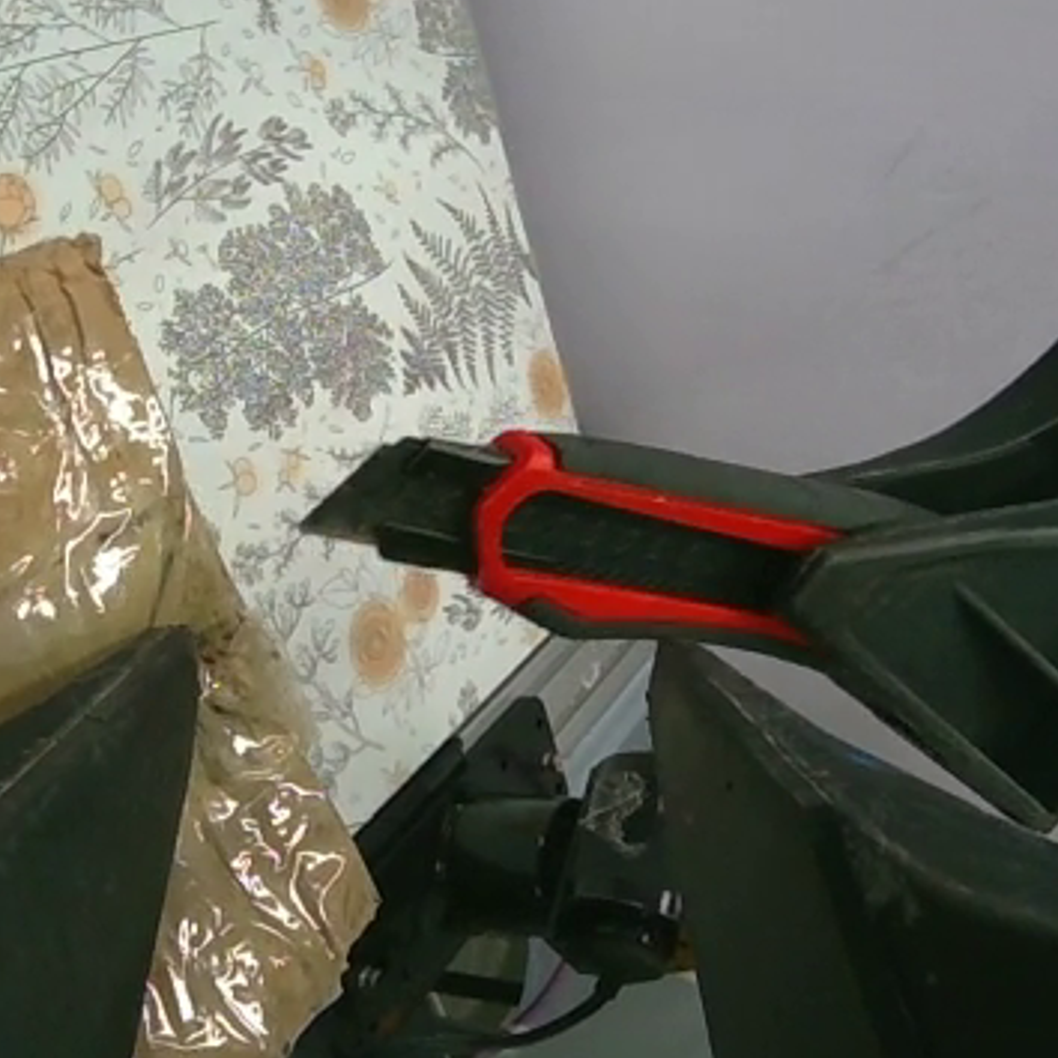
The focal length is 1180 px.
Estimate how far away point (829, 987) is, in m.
0.082
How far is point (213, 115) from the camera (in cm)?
46.8
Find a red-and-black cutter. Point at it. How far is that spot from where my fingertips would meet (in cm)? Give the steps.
Where the fingertips would meet: pixel (420, 661), depth ≈ 14.9 cm
Red-and-black cutter: pixel (605, 539), depth ≈ 18.8 cm
Forward = object depth - fingertip depth = 18.8 - 14.9 = 3.9 cm
Right of the fingertips ≈ 2.9 cm
Down from the fingertips ≈ -1.5 cm
Distance = sqrt(forward^2 + right^2 + down^2) = sqrt(3.9^2 + 2.9^2 + (-1.5)^2) = 5.1 cm
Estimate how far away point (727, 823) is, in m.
0.110
